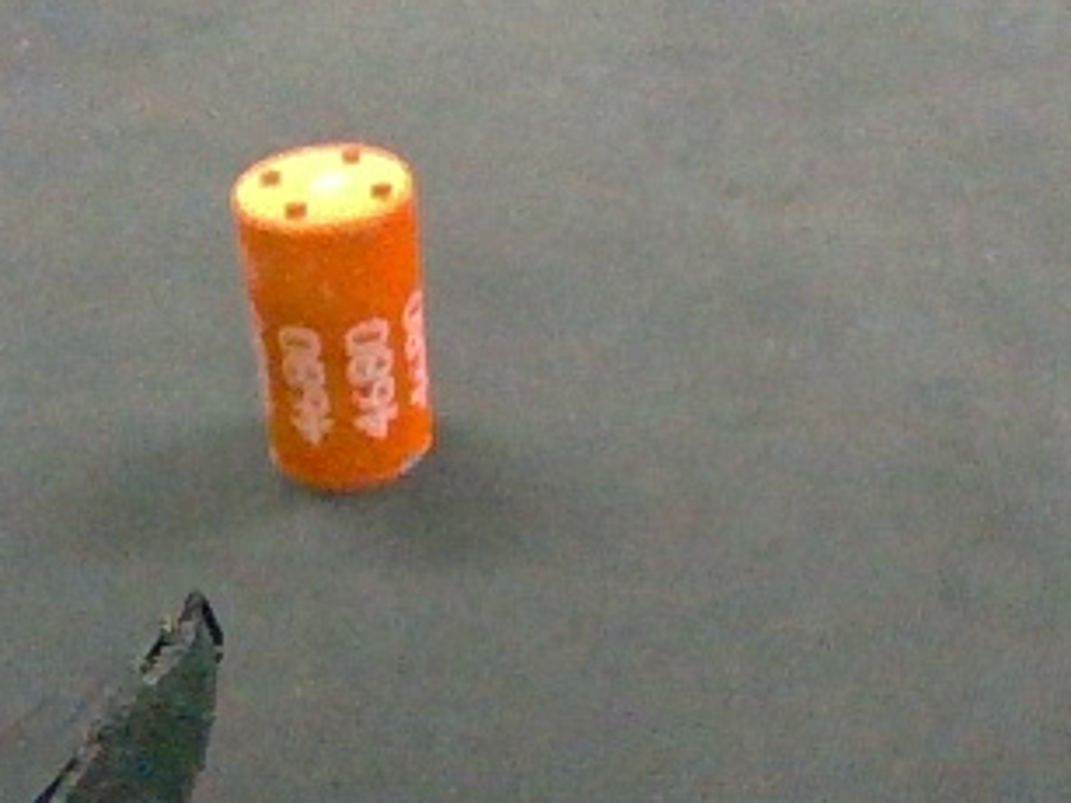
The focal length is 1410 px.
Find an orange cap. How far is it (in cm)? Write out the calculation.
Position in the image: (336, 319)
Opposite edges: (319, 144), (350, 491)
Apparent size = sqrt((350 - 319)^2 + (491 - 144)^2) = 348 px
Actual size ≈ 9.2 cm
Depth = focal length * actual size / apparent size = 1410 * 9.2 / 348 = 37.3 cm
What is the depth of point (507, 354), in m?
0.436
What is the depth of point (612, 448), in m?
0.396
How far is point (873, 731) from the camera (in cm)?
31.1
